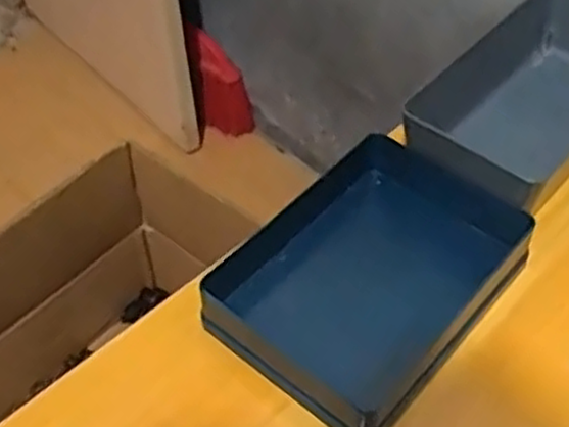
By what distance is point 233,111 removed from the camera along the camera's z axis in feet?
4.049

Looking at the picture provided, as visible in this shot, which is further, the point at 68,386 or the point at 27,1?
the point at 27,1

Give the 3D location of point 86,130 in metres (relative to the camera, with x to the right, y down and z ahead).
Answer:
(-0.390, -0.164, 1.524)

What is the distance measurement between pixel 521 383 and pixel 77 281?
2.018 feet

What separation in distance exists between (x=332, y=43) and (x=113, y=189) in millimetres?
344

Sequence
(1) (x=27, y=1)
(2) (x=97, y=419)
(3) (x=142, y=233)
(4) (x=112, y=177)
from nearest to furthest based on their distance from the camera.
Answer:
(2) (x=97, y=419)
(4) (x=112, y=177)
(3) (x=142, y=233)
(1) (x=27, y=1)

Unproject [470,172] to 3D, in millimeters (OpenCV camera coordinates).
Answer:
(103, -23, 425)

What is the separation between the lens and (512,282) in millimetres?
405

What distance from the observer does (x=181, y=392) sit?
1.176 feet

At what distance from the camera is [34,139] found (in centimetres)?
148.0

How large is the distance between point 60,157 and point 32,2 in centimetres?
29.6

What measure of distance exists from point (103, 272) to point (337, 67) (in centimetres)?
38.7

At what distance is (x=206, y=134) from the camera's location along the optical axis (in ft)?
4.072

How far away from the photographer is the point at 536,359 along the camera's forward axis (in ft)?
1.234

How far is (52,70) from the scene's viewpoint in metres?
1.450

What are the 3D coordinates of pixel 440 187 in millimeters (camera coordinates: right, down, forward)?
(87, -15, 430)

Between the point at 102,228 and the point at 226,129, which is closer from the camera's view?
the point at 102,228

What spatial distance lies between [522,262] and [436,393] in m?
0.094

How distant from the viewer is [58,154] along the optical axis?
152.2 cm

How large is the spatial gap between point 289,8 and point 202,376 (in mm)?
762

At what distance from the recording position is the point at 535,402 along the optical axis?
0.361 meters

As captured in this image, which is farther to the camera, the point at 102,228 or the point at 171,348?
the point at 102,228

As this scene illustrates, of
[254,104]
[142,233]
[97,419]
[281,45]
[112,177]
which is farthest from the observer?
[254,104]
